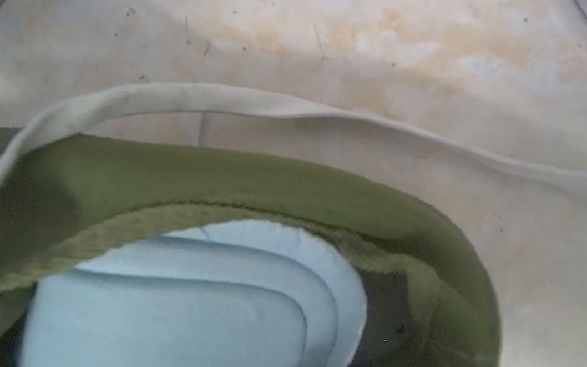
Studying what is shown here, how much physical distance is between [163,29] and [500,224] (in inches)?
5.73

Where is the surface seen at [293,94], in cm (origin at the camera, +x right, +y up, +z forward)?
(0.1, 3.2, 14.1)

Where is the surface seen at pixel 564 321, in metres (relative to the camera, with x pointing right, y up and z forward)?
(0.092, -0.043, 0.122)

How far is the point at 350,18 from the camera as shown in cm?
13.4

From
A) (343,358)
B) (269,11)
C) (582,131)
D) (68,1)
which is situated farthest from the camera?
(68,1)

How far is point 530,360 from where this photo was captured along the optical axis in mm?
125

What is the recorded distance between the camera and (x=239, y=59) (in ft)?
0.476

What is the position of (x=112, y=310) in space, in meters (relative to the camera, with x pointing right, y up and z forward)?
(-0.041, -0.027, 0.093)

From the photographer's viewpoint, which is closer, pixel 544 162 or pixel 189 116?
pixel 544 162

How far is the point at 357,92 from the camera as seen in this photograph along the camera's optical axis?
0.441 feet

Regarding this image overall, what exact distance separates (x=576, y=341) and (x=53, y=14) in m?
0.234

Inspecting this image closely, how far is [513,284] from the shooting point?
0.125 m

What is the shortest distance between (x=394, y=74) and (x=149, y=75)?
98mm

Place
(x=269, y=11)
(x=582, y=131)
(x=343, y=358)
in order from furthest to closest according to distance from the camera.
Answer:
(x=269, y=11), (x=582, y=131), (x=343, y=358)

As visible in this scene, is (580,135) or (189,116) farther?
(189,116)

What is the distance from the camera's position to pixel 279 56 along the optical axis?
141 millimetres

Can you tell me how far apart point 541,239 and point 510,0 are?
0.253 feet

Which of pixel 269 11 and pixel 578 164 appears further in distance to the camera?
pixel 269 11

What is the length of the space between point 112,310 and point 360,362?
72 mm

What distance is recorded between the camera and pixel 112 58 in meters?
0.159

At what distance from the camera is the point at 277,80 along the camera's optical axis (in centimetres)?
14.2

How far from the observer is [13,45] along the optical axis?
0.171m

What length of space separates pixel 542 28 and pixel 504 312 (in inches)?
3.63
